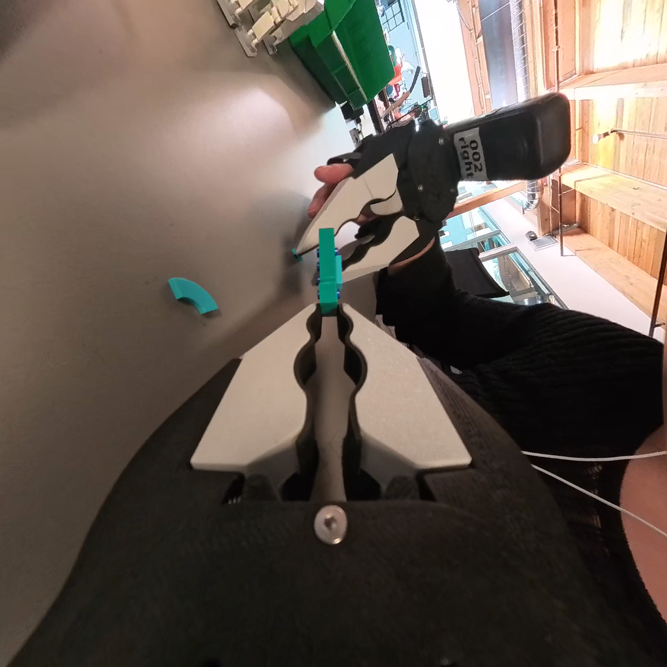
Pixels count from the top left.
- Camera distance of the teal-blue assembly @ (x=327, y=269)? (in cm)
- That's 13.6 centimeters.
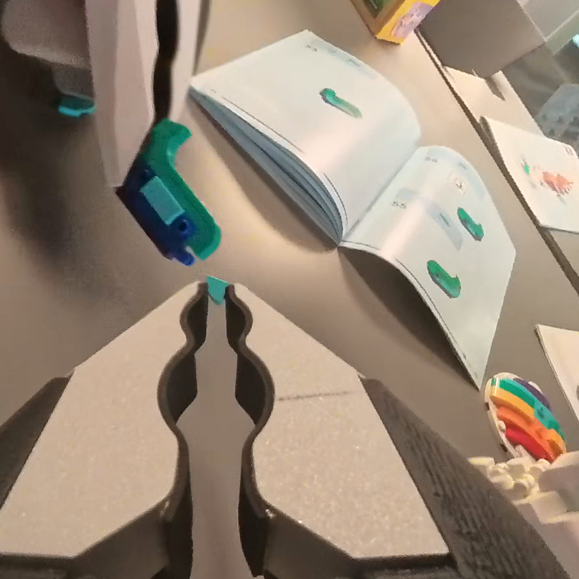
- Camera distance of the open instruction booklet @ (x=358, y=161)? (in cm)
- That's 30.9 centimeters.
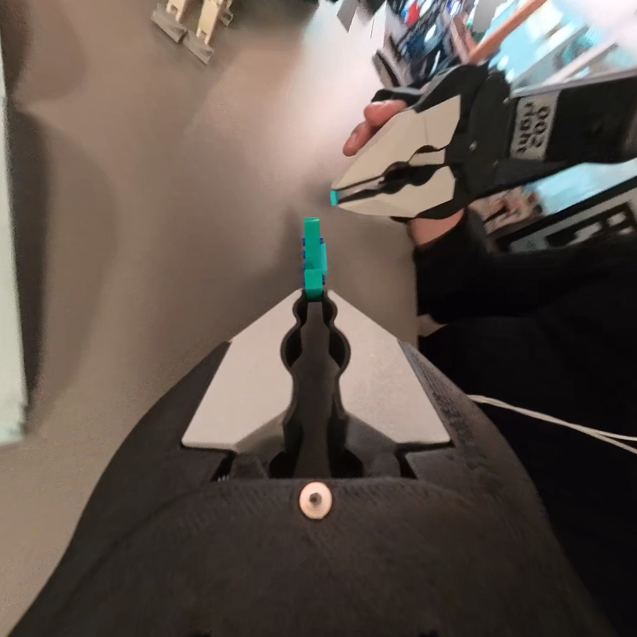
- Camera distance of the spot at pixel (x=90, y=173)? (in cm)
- That's 11.7 centimeters.
